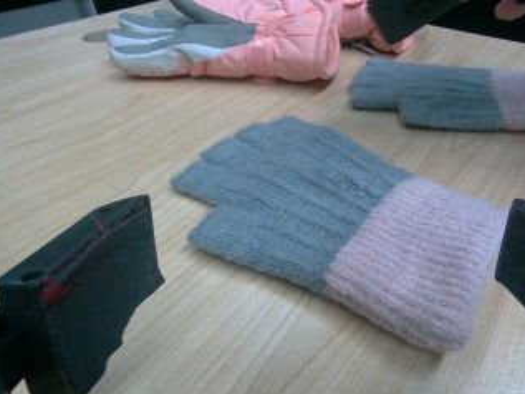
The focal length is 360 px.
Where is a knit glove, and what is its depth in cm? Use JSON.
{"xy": [446, 96], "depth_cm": 25.7}
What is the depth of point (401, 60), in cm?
33.6
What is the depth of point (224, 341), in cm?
13.2
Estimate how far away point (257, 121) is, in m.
0.253
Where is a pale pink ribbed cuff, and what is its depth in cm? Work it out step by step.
Position in the image: (408, 272)
Opposite edges: (354, 236), (484, 285)
Size in the image = sqrt((484 - 354)^2 + (285 - 236)^2) = 139 px
True size: about 5.1 cm
Distance = focal length * true size / size in the image = 360 * 5.1 / 139 = 13.2 cm
